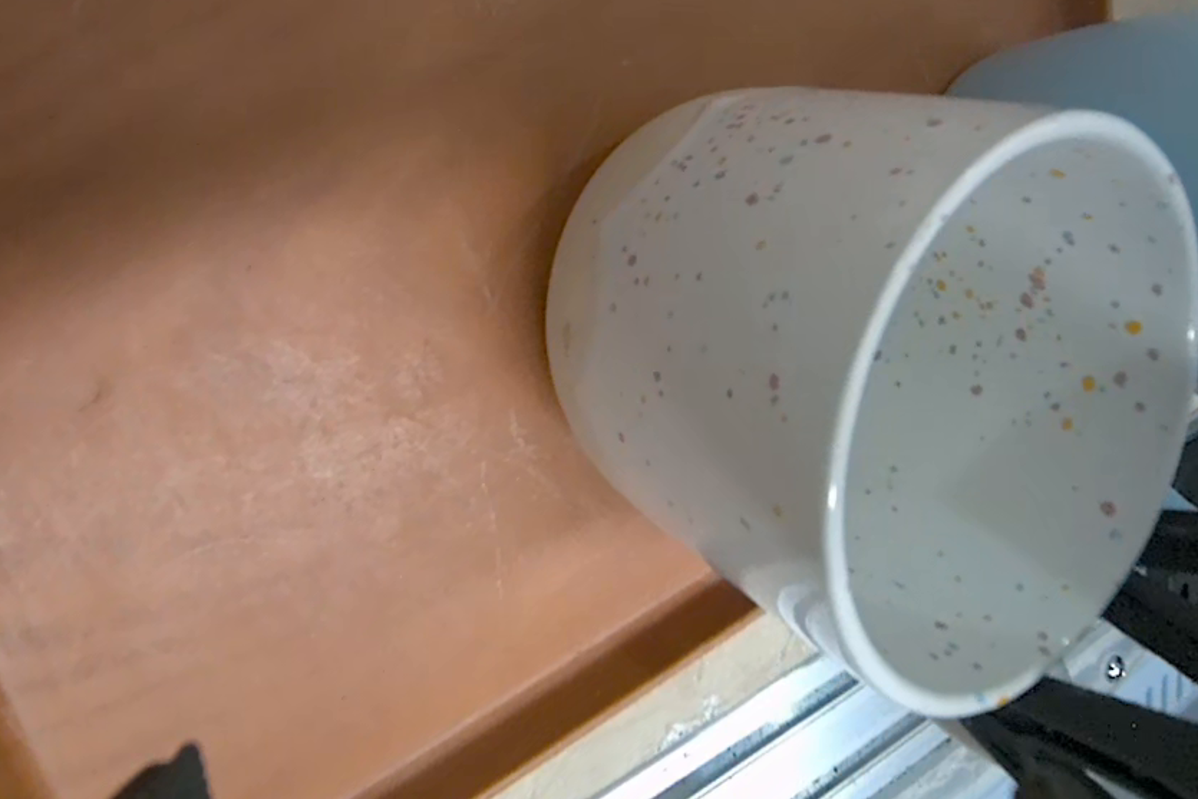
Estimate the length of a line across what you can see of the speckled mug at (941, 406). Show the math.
Physical span ≈ 11.8 cm
Edge pixels: (552, 372), (1181, 428)
Span in pixels = √((1181 - 552)² + (428 - 372)²) = 631 px
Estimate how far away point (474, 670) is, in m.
0.215
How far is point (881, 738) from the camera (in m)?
0.305
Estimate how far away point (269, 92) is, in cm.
17.0
